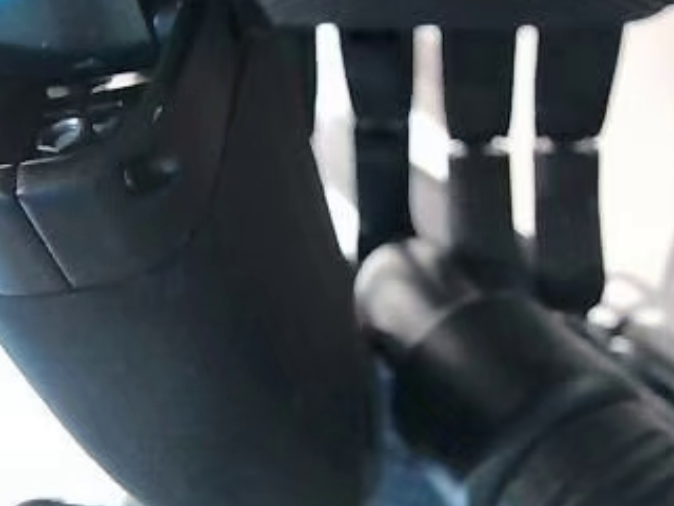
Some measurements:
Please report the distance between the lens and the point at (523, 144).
The z-distance from the camera to the point at (523, 144) is 13.2 cm.
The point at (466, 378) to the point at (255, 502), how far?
The distance of the point at (466, 378) from the point at (255, 502) is about 3.2 cm.
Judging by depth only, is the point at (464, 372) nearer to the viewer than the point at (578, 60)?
Yes
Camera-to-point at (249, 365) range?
The image puts the point at (249, 365) at a depth of 6.8 cm.
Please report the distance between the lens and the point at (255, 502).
Relative to the camera, the point at (255, 502) sits at a depth of 8.2 cm.
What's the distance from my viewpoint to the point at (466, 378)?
In this image, the depth of the point at (466, 378) is roughly 8.7 cm.
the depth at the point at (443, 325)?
The depth of the point at (443, 325) is 9.7 cm.
